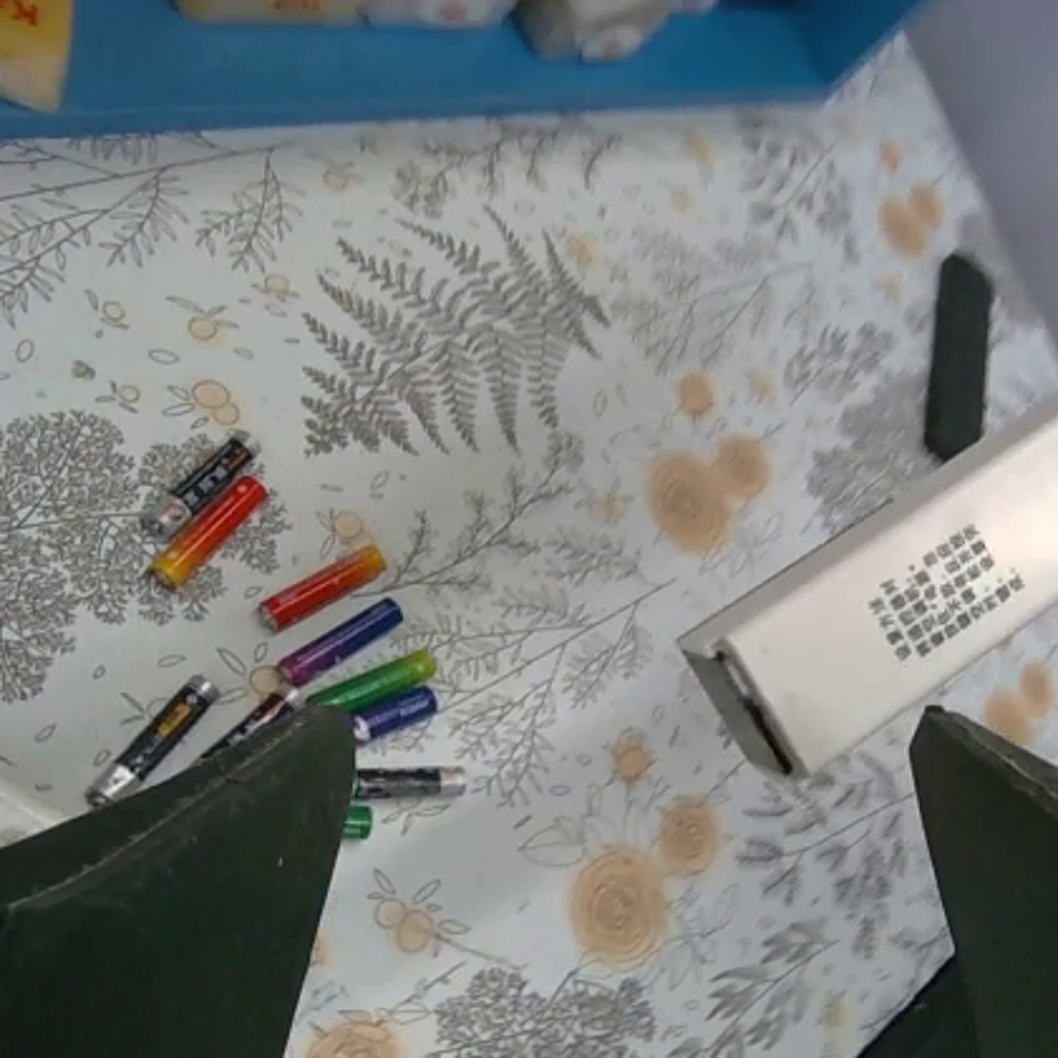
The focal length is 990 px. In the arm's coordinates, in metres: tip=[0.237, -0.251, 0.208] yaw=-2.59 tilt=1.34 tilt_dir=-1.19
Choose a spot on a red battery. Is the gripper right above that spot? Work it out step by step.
Red battery: pixel (356, 568)
Where the gripper would land: (261, 874)
Gap right in the picture ≈ 0.012 m
Gap up in the picture ≈ 0.097 m
Picture right, in the arm's axes = (cos(yaw), sin(yaw)) = (cos(-2.59), sin(-2.59)) = (-0.852, -0.524)
Picture up, in the arm's axes = (-sin(yaw), cos(yaw)) = (0.524, -0.852)
Move = gap right · picture right + gap up · picture up = 0.012 · (-0.852, -0.524) + 0.097 · (0.524, -0.852) = (0.041, -0.089) m
New position = tip + move = (0.237, -0.251) + (0.041, -0.089) = (0.278, -0.340) m
Distance to move = √(0.041² + (-0.089)²) = 0.098 m
Lined up (within 0.02 m)? 0.098 ≥ 0.02, so no
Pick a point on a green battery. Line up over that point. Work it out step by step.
Green battery: pixel (414, 668)
Where the gripper would land: (261, 874)
Gap right in the picture ≈ 0.036 m
Gap up in the picture ≈ 0.067 m
Picture right, in the arm's axes = (cos(yaw), sin(yaw)) = (cos(-2.59), sin(-2.59)) = (-0.852, -0.524)
Picture up, in the arm's axes = (-sin(yaw), cos(yaw)) = (0.524, -0.852)
Move = gap right · picture right + gap up · picture up = 0.036 · (-0.852, -0.524) + 0.067 · (0.524, -0.852) = (0.004, -0.076) m
New position = tip + move = (0.237, -0.251) + (0.004, -0.076) = (0.241, -0.327) m
Distance to move = √(0.004² + (-0.076)²) = 0.076 m
Lined up to begin with (within 0.02 m)? 0.076 ≥ 0.02, so no
